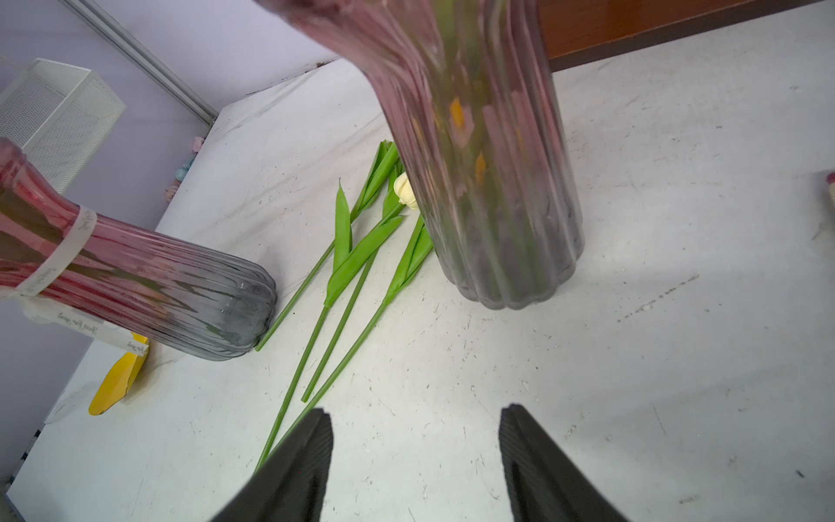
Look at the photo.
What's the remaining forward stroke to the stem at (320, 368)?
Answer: The stem at (320, 368) is 13.4 cm ahead.
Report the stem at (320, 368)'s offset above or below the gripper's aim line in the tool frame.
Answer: Move the gripper 11.9 cm down.
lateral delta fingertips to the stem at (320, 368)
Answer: About 8.7 cm to the left, I think.
